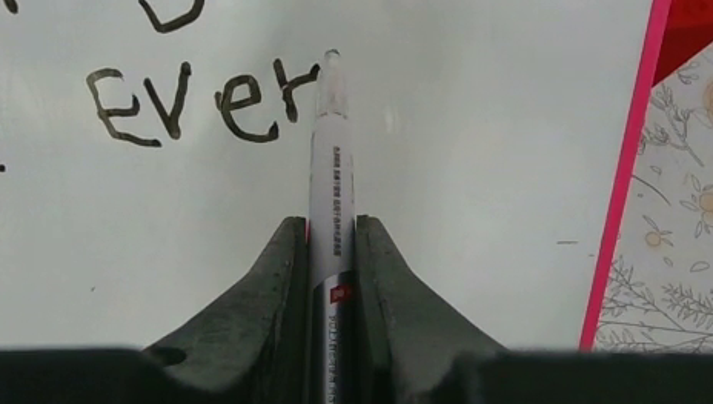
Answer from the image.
Checking: how far is the spot at pixel (543, 232) from my camera right now? Measure in centimetres. Roughly is fine.
Answer: 28 cm
Tell me how far into the scene the spot at pixel (278, 211) sits, measured from the camera. Measure in centimetres. Roughly is fine.
Answer: 26 cm
From the camera, how far is the spot at pixel (86, 332)? Measure in centimetres. Roughly is fine.
Answer: 29 cm
Measured from the camera, is the spot at pixel (31, 89) farther than the spot at pixel (596, 180)?
Answer: No
How far is the spot at pixel (609, 225) from me, looking through this camera? Measure in centimetres. Roughly is fine.
Answer: 28 cm
please estimate depth for the spot at pixel (291, 281)
Measure in centimetres. Roughly is fine.
Answer: 11 cm
Please compute the straight-line distance between the spot at pixel (86, 332) and the spot at pixel (31, 89). Measure in centimetres. Roughly is fine.
Answer: 11 cm
From the spot at pixel (291, 281), how far is the spot at pixel (609, 225)? Measure in centimetres. Roughly is fine.
Answer: 21 cm
